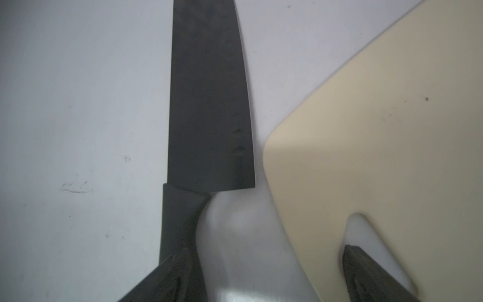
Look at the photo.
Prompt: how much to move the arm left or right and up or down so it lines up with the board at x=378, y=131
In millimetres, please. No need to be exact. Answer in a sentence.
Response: You point straight at the board at x=378, y=131 after moving 75 millimeters to the right and 54 millimeters up.

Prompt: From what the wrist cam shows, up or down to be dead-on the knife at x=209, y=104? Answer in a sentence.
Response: For the fingers to point right at the knife at x=209, y=104, the wrist-cam view says move up.

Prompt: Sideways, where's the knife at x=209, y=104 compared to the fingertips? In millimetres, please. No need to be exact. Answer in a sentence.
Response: The lateral offset of the knife at x=209, y=104 from the gripper fingertips is 33 millimeters to the left.

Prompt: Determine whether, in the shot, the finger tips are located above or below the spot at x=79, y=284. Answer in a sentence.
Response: The finger tips appear above the spot at x=79, y=284 in the shot.

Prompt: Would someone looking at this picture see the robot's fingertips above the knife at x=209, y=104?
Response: No.

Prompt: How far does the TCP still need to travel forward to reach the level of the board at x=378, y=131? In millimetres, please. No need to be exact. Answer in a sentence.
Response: To be level with the board at x=378, y=131, the gripper must still advance 35 millimeters.

